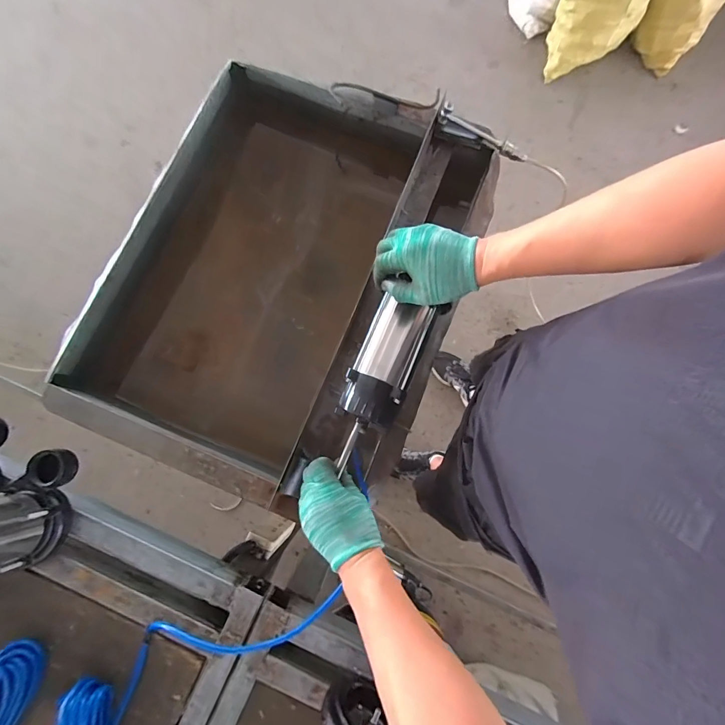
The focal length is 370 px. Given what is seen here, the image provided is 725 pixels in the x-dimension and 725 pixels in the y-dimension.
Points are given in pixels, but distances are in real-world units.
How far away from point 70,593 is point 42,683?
0.106 meters

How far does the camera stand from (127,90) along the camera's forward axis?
1579mm

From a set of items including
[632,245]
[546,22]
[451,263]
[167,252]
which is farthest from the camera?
[546,22]

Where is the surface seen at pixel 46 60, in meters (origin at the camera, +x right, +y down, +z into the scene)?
(-1.422, -1.356, 1.642)

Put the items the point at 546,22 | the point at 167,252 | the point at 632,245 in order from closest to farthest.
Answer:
the point at 632,245, the point at 167,252, the point at 546,22

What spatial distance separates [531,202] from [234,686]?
179.6cm

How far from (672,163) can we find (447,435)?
44.24 inches

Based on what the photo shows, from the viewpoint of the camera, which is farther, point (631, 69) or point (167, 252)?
point (631, 69)

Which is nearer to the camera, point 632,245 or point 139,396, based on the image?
point 632,245

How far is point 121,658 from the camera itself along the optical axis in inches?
21.44

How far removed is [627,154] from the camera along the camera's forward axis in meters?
1.596

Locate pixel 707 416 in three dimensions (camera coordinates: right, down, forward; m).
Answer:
(0.167, 0.026, 0.176)

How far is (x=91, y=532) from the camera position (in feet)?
1.883

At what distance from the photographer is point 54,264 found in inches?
61.32

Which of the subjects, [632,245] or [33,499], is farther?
[33,499]

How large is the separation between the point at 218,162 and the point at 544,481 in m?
0.796

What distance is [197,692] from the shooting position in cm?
52.5

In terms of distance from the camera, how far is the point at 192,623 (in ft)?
1.788

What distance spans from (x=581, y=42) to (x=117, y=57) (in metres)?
1.948

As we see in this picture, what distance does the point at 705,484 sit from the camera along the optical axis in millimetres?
165

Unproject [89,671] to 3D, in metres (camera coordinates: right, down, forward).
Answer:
(-0.399, 0.452, 0.535)

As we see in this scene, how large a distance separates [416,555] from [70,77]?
8.098ft

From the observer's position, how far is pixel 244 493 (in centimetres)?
58.0
